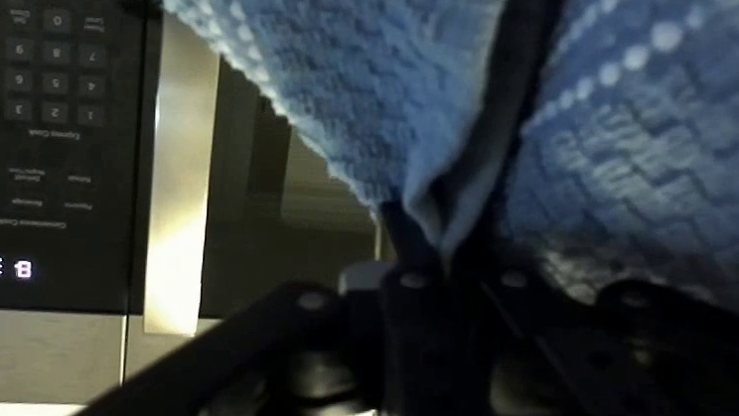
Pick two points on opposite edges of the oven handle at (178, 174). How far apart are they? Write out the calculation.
Real size ≈ 3.8 cm
Edge pixels: (152, 173), (209, 177)
Size in the image = sqrt((209 - 152)^2 + (177 - 173)^2) = 57 px
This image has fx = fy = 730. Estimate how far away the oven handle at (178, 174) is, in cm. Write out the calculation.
Distance from the camera = focal length * real size / size in the image = 730 * 3.8 / 57 = 48.7 cm
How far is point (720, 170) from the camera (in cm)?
11.8
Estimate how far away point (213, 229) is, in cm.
50.0
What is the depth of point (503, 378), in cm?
11.5
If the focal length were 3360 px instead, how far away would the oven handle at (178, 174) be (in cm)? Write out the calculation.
Distance from the camera = focal length * real size / size in the image = 3360 * 3.8 / 57 = 224.0 cm
